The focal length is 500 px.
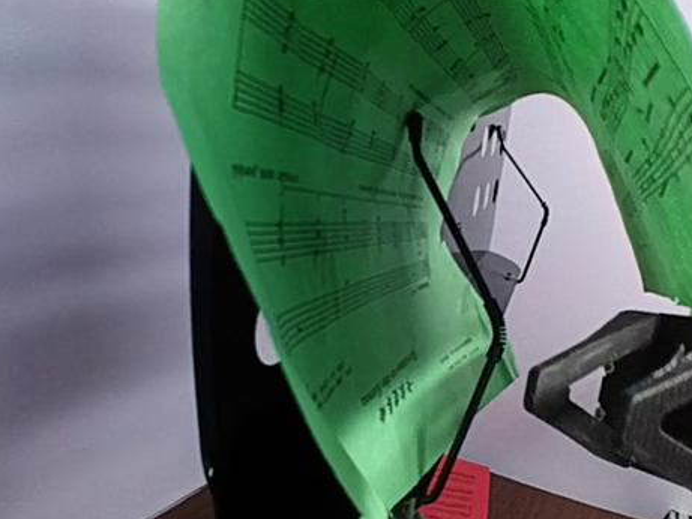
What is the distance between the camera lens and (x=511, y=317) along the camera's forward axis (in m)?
0.878

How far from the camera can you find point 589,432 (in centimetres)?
16.3

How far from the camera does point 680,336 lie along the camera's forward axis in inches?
6.63

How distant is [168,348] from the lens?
2.109ft

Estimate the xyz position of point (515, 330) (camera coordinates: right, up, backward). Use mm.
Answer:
(308, -130, -877)

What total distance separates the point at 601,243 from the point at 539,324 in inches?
7.23

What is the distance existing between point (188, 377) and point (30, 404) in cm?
24.6

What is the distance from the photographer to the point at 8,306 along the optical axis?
43.7 cm

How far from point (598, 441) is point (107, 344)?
1.795 feet

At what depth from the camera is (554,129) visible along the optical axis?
79.5 cm

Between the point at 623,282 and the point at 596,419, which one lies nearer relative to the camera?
the point at 596,419

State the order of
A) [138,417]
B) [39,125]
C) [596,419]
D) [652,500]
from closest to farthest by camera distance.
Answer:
[596,419] → [39,125] → [138,417] → [652,500]

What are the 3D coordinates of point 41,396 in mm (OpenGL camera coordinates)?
(-343, -149, -482)

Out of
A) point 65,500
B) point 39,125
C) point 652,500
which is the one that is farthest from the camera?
point 652,500

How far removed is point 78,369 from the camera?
522 millimetres

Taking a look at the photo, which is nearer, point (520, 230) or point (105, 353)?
point (105, 353)

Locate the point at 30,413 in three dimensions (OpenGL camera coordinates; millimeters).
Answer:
(-353, -166, -471)

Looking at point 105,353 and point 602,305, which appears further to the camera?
point 602,305

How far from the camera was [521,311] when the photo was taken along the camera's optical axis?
0.867m

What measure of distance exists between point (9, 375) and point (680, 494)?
1052mm

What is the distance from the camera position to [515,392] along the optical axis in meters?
0.882

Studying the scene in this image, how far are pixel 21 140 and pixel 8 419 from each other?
0.291 m

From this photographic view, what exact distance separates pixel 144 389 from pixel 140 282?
0.144 meters
